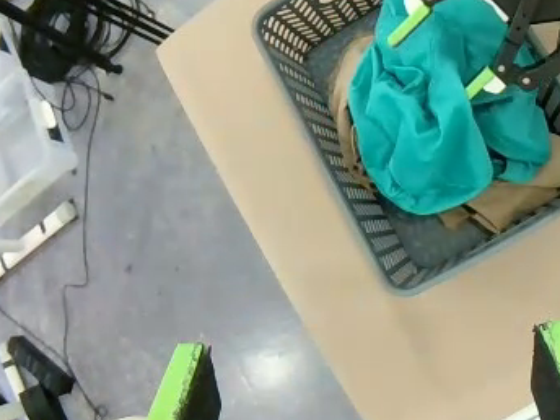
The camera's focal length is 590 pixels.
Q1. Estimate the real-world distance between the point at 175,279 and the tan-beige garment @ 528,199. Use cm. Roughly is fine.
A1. 136 cm

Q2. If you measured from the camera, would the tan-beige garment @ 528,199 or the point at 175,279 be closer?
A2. the tan-beige garment @ 528,199

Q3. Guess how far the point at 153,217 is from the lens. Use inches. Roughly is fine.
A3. 69 in

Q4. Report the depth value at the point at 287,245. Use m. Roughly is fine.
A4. 0.66 m

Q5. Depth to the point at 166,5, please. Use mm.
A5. 1762 mm

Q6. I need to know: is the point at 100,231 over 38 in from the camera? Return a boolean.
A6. true

